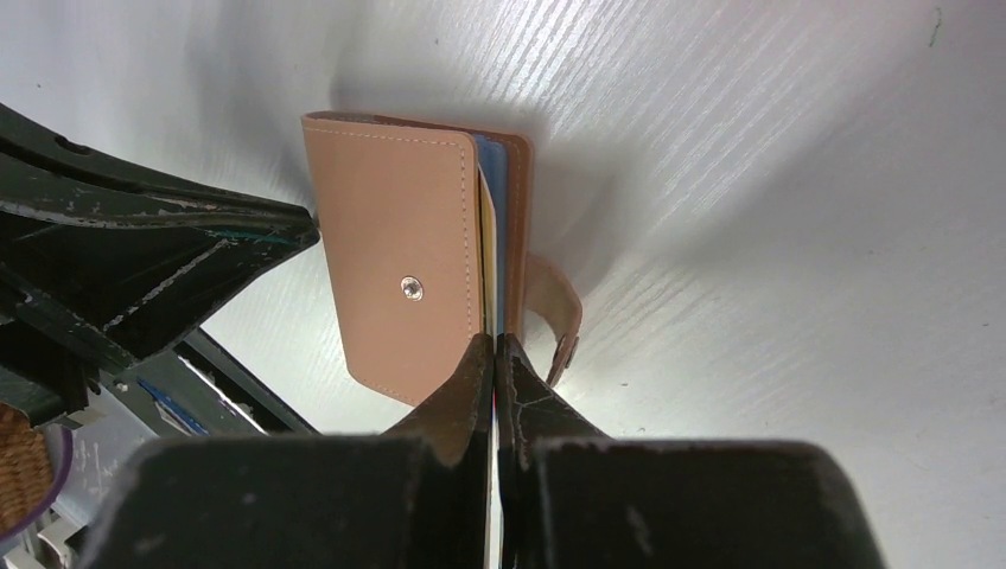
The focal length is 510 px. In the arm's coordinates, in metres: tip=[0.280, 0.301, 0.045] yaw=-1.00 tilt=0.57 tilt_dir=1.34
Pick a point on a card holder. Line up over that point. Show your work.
Card holder: at (396, 174)
Where the gripper would land: (536, 293)
Offset right in the image ≈ -0.036 m
Offset up in the image ≈ 0.044 m
Image right, in the arm's axes = (cos(yaw), sin(yaw)) = (cos(-1.00), sin(-1.00)) = (0.540, -0.841)
Image up, in the arm's axes = (-sin(yaw), cos(yaw)) = (0.841, 0.540)
Move = offset right * image right + offset up * image up = -0.036 * (0.540, -0.841) + 0.044 * (0.841, 0.540) = (0.018, 0.054) m
Goal = tip + move = (0.280, 0.301) + (0.018, 0.054) = (0.298, 0.355) m
Length of the move = sqrt(0.018^2 + 0.054^2) = 0.057 m
Lined up to begin with (within 0.02 m)? 0.057 >= 0.02, so no
